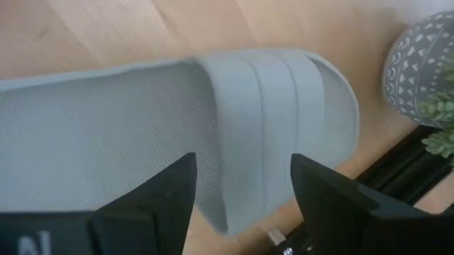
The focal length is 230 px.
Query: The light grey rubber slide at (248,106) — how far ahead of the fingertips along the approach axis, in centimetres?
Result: I'd say 1.3 centimetres.
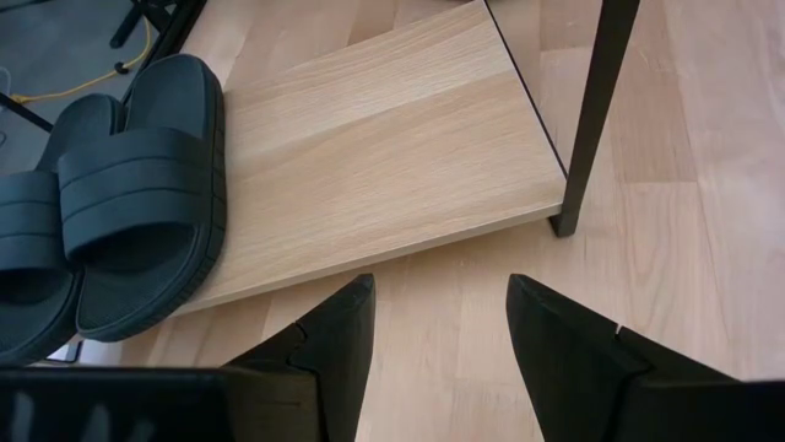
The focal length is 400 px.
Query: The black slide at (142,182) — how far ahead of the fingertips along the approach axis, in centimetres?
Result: I'd say 14.3 centimetres.
